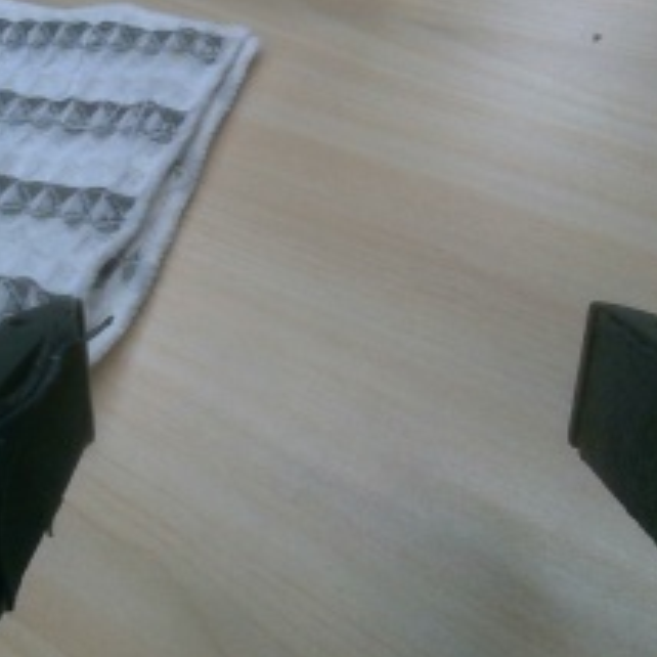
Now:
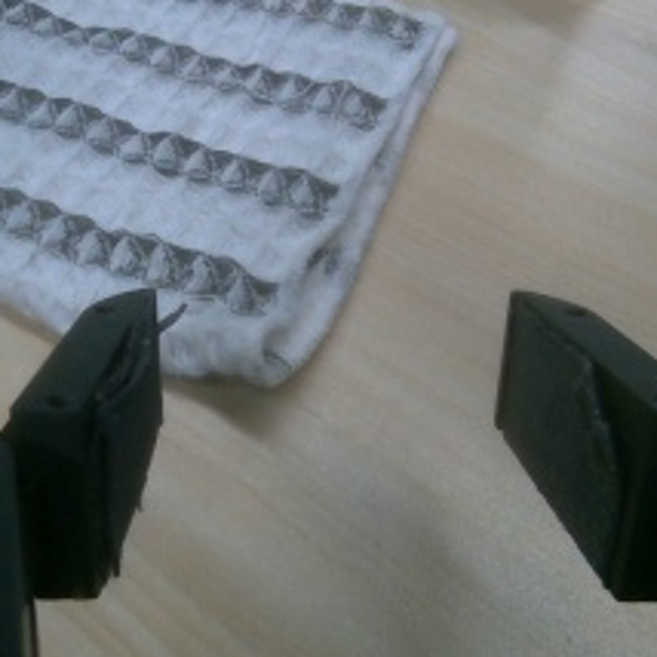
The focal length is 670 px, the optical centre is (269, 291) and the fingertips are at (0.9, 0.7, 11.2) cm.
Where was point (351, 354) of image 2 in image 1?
[150, 352]
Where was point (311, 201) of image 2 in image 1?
[111, 215]
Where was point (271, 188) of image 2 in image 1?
[76, 209]
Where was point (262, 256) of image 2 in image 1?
[58, 272]
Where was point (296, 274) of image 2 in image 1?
[87, 284]
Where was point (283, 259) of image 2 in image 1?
[78, 272]
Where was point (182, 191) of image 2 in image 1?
out of view
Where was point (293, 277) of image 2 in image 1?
[84, 287]
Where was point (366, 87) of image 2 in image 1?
[168, 103]
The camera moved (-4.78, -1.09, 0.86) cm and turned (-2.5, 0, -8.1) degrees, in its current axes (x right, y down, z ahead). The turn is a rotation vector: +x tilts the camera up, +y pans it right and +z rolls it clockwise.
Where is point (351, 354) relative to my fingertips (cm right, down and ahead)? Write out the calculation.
Same point in image 1: (150, 352)
Lens distortion: small
Without the rotation = (150, 352) rotated by (2.5, 0, 8.1) degrees = (145, 305)
Shift in x = 145 - 351 = -206 px
Pixels from centre = 145 - 269 = -124 px
Depth = (focal length * move right - pixels from centre * move ahead) / shift = (670 * (-4.78) - (-124) * 0.86) / (-206) = (-3202.6 - (-106.64)) / (-206) = -3095.96 / (-206) = 15.0 cm
Right of the camera = (x - centre x) * depth / focal length = (351 - 269) * 15.0 / 670 = 1.8 cm
Down from the camera = (y - centre y) * depth / focal length = (354 - 291) * 15.0 / 670 = 1.4 cm
Offset = (right, down, depth) - fingertips = (1.8, 1.4, 15.0) - (0.9, 0.7, 11.2) = (0.9, 0.7, 3.8) cm
Between the fingers? no
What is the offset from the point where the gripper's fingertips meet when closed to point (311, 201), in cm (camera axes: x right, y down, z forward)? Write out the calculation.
Same point in image 1: (111, 215)
Lens distortion: small
Without the rotation = (111, 215) rotated by (2.5, 0, 8.1) degrees = (124, 164)
Shift in x = 124 - 311 = -187 px
Pixels from centre = 124 - 269 = -145 px
Depth = (focal length * move right - pixels from centre * move ahead) / shift = (670 * (-4.78) - (-145) * 0.86) / (-187) = (-3202.6 - (-124.7)) / (-187) = -3077.9 / (-187) = 16.5 cm
Right of the camera = (x - centre x) * depth / focal length = (311 - 269) * 16.5 / 670 = 1.0 cm
Down from the camera = (y - centre y) * depth / focal length = (201 - 291) * 16.5 / 670 = -2.2 cm
Offset = (right, down, depth) - fingertips = (1.0, -2.2, 16.5) - (0.9, 0.7, 11.2) = (0.1, -2.9, 5.3) cm
Between the fingers? no
